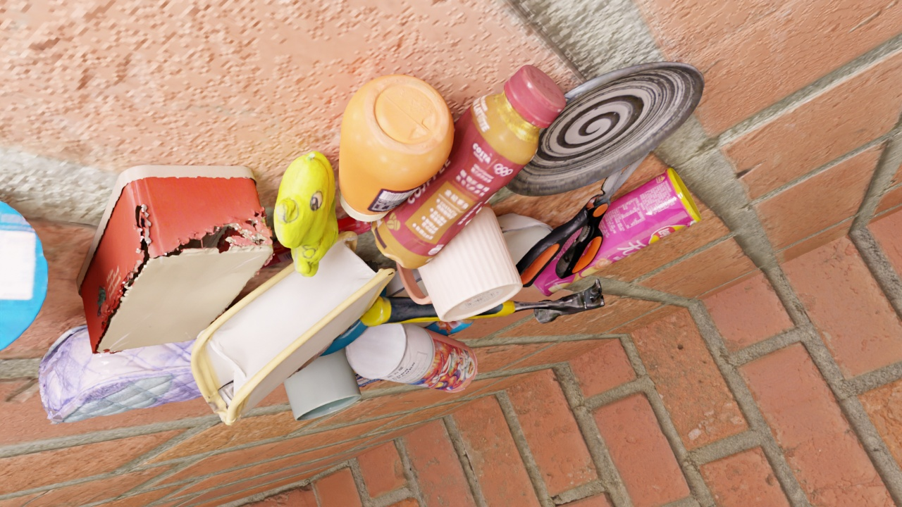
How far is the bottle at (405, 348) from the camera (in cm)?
89.7
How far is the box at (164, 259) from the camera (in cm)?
44.2
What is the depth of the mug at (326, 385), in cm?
78.7
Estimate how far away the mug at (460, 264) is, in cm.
57.8
